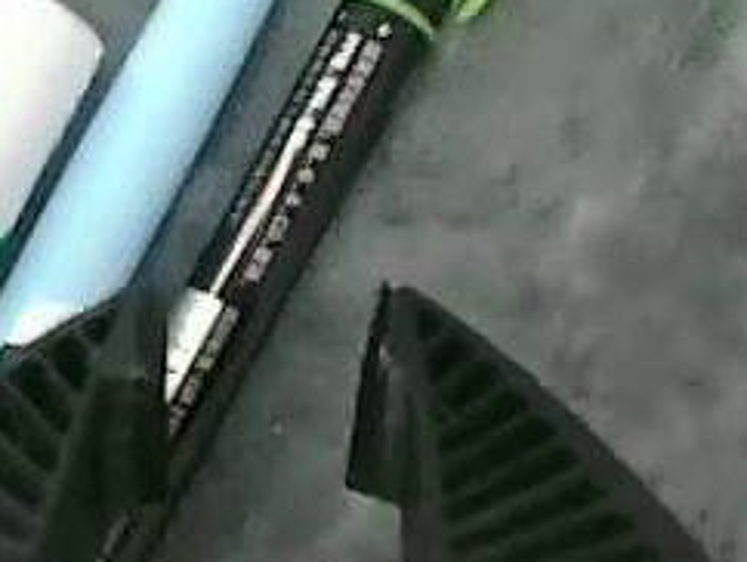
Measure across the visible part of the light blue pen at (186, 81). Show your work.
True span: about 1.1 cm
Endpoints: (130, 51), (222, 101)
Span in the image = sqrt((222 - 130)^2 + (101 - 51)^2) = 105 px
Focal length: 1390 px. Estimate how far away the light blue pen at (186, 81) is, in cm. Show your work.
Depth = focal length * true span / span in the image = 1390 * 1.1 / 105 = 14.6 cm
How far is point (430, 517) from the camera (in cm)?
10.0
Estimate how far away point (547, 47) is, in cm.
15.7
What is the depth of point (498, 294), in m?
0.151
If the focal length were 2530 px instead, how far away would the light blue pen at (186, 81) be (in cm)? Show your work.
Depth = focal length * true span / span in the image = 2530 * 1.1 / 105 = 26.5 cm
